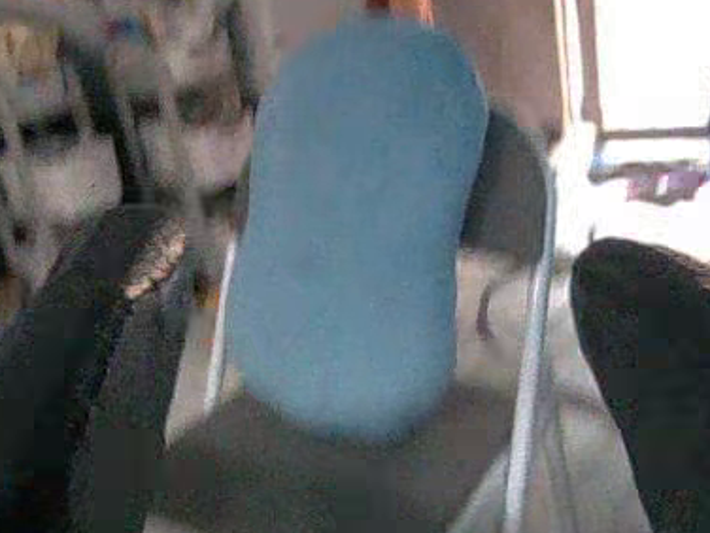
please estimate depth for pixel x=388, y=206
In mm, please. Answer: roughly 771 mm
Please report the distance between the lens and pixel x=133, y=254. In mm, please. Answer: roughly 82 mm
From this vantage point, how far off is pixel x=412, y=220? In mm, please. Answer: roughly 762 mm
How far do you reckon pixel x=412, y=220 is from pixel x=265, y=293? In mm, please. Answer: roughly 192 mm
In three-dimensional space, how far apart are pixel x=133, y=254 and pixel x=44, y=337? In mm, please. Answer: roughly 16 mm
